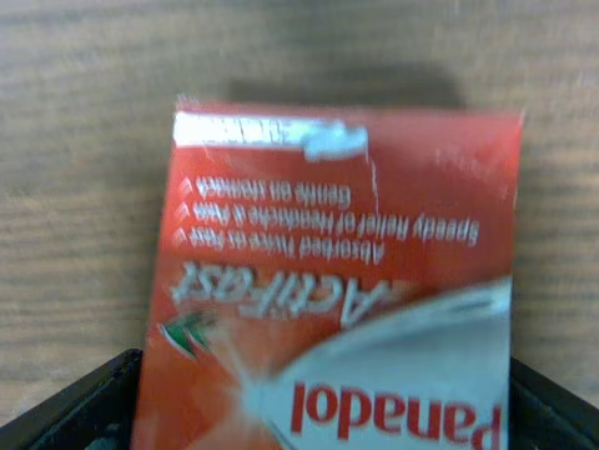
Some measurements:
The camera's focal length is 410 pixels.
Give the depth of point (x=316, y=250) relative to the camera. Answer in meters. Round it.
0.07 m
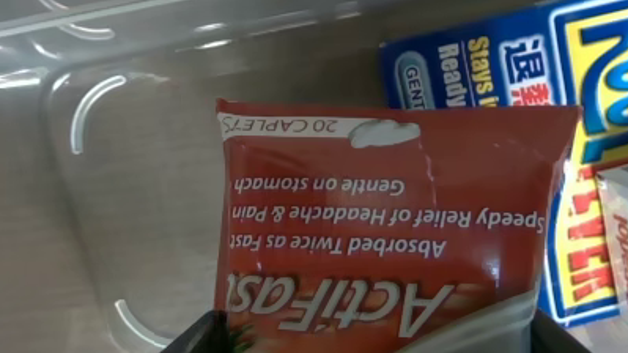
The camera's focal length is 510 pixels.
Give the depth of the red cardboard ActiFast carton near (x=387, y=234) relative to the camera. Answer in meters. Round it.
0.08 m
